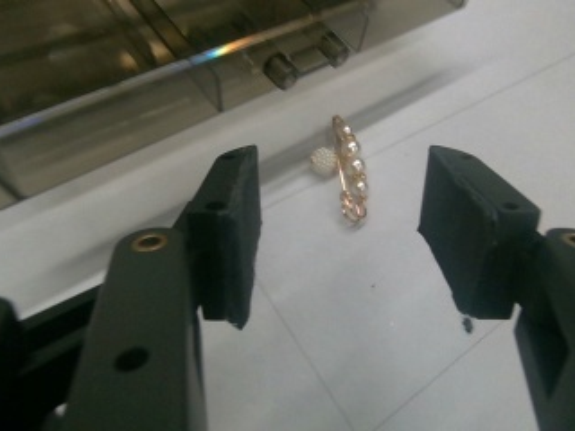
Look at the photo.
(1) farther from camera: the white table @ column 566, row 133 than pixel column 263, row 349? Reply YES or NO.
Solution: YES
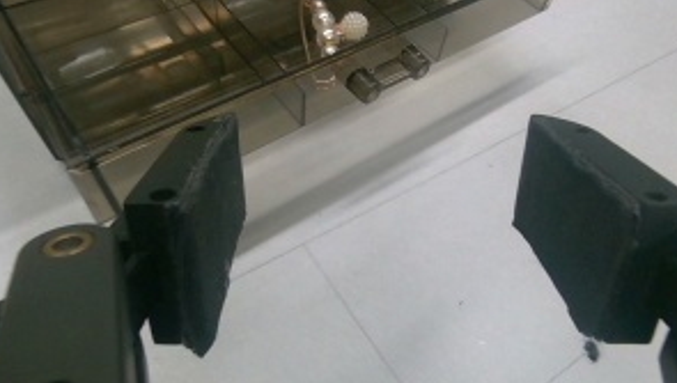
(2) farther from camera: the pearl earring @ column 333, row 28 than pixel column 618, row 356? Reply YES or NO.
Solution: YES
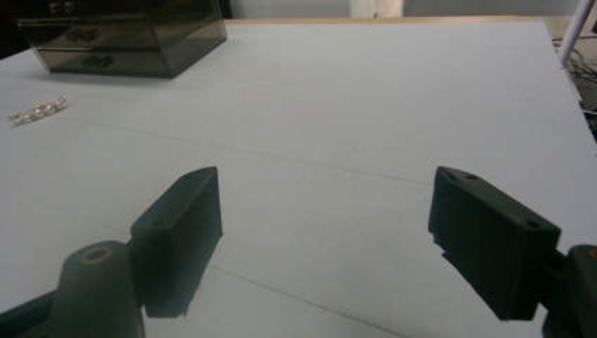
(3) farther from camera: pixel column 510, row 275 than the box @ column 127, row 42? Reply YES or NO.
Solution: NO
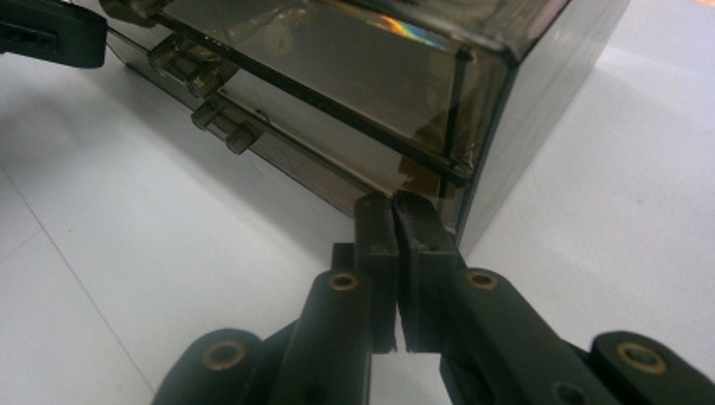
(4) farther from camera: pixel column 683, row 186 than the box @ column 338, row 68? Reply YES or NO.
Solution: YES
